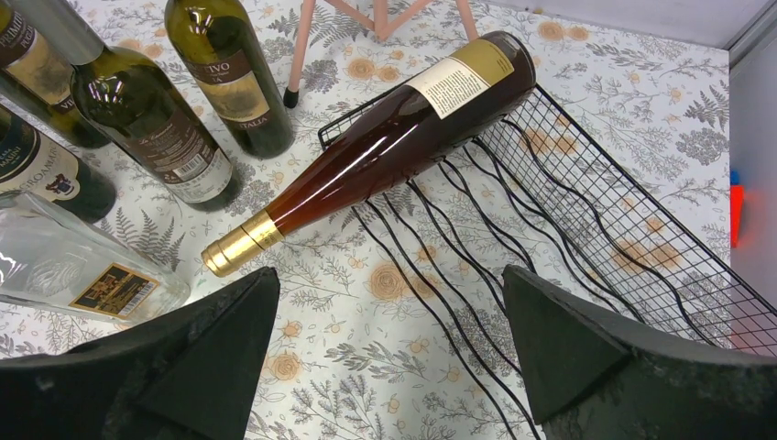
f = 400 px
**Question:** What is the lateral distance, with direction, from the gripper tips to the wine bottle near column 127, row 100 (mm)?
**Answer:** left by 210 mm

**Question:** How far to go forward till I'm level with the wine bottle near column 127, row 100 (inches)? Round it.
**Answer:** roughly 8 in

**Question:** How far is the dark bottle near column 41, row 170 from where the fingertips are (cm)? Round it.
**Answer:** roughly 44 cm

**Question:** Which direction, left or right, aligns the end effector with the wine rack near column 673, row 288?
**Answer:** right

